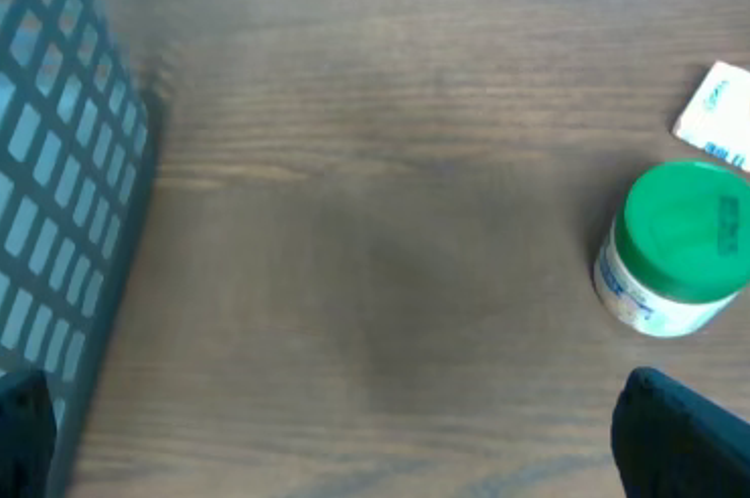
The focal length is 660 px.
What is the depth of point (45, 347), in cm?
33.0
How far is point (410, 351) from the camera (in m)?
0.383
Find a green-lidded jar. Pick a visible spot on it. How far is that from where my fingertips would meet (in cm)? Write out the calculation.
Where the fingertips would meet: pixel (324, 403), depth ≈ 9.5 cm
Green-lidded jar: pixel (686, 250), depth ≈ 30.3 cm
Forward = object depth − fingertip depth = 30.3 − 9.5 = 20.8 cm
Right of the fingertips ≈ 16.6 cm
Down from the fingertips ≈ 0.3 cm
Straight-line distance = √(forward² + right² + down²) = √(20.8² + 16.6² + 0.3²) = 26.6 cm
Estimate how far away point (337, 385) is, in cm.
38.0
